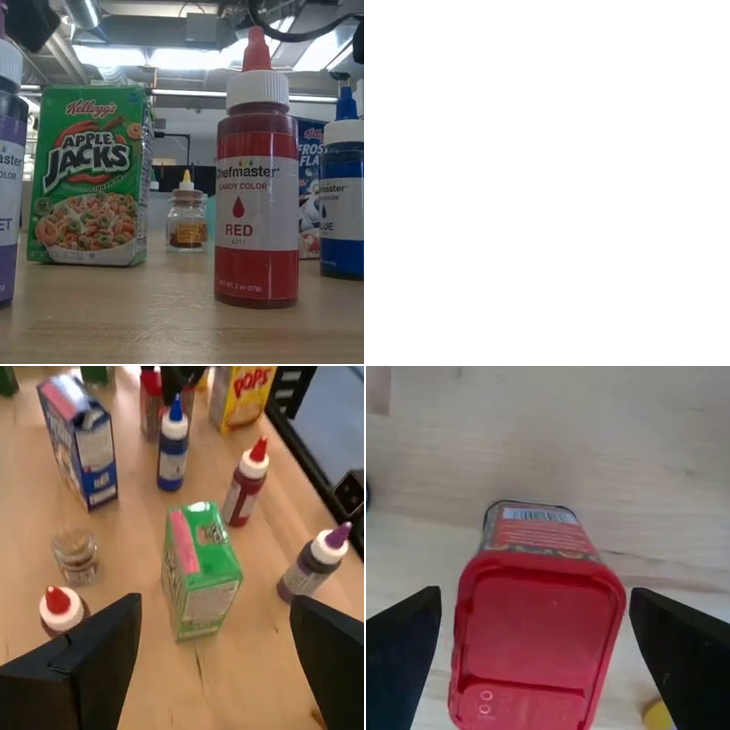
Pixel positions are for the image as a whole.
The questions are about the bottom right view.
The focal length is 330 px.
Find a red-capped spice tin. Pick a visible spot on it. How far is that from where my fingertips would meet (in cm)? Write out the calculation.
Where the fingertips would meet: at (540, 601), depth ≈ 10.9 cm
Red-capped spice tin: at (535, 624), depth ≈ 9.1 cm
Ahead = object depth − fingertip depth = 9.1 − 10.9 = -1.8 cm
Right of the fingertips ≈ -0.3 cm
Down from the fingertips ≈ 0.3 cm
Total distance = √(ahead² + right² + down²) = √((-1.8)² + (-0.3)² + 0.3²) = 1.8 cm
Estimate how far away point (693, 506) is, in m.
0.16
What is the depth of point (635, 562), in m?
0.17
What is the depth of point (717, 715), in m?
0.07
